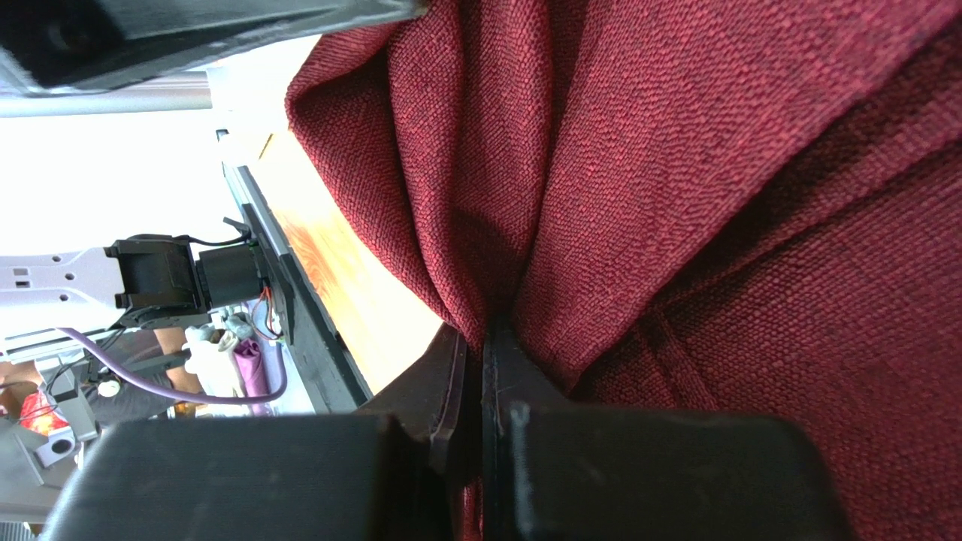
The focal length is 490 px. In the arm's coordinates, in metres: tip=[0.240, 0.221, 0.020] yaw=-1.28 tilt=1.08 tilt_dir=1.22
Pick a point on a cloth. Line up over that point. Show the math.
Cloth: pixel (646, 173)
Where the gripper would land: (473, 324)
Error right in the image ≈ 0.056 m
Error up in the image ≈ 0.052 m
Image right, in the arm's axes = (cos(yaw), sin(yaw)) = (cos(-1.28), sin(-1.28)) = (0.287, -0.958)
Image up, in the arm's axes = (-sin(yaw), cos(yaw)) = (0.958, 0.287)
Move = error right × image right + error up × image up = 0.056 × (0.287, -0.958) + 0.052 × (0.958, 0.287) = (0.066, -0.039) m
Goal = tip + move = (0.240, 0.221) + (0.066, -0.039) = (0.306, 0.182) m
Distance to move = √(0.066² + (-0.039)²) = 0.077 m
Lined up already (within 0.02 m)? 0.077 ≥ 0.02, so no
